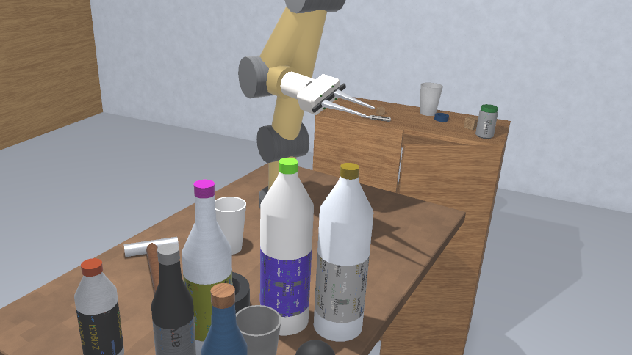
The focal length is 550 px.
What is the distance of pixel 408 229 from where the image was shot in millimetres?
1325

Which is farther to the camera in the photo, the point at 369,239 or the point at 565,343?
the point at 565,343

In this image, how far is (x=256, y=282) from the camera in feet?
3.606

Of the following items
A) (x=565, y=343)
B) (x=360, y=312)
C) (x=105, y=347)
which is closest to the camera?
(x=105, y=347)

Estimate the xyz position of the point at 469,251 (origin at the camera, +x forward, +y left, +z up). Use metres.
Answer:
(1.991, -0.558, -0.270)

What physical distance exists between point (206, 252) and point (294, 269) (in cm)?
16.0

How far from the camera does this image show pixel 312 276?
1.126 meters

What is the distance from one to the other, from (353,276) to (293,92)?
0.421 meters

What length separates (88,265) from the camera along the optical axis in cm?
81.8

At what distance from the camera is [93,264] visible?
822mm

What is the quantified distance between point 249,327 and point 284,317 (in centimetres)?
9.6

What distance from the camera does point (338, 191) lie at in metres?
0.864

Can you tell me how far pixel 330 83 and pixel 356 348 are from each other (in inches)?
19.91

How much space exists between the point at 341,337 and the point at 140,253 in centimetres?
48.0

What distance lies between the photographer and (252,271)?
1134 mm

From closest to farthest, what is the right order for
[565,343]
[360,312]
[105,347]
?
[105,347], [360,312], [565,343]

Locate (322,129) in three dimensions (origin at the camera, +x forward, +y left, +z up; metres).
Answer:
(2.057, -0.026, 0.181)

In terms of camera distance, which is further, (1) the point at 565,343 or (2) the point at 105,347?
(1) the point at 565,343

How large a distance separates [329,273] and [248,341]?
0.582ft

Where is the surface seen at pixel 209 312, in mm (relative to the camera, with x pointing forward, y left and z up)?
(854, 166, -209)

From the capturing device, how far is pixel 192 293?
2.772ft

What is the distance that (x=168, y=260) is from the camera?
2.492ft
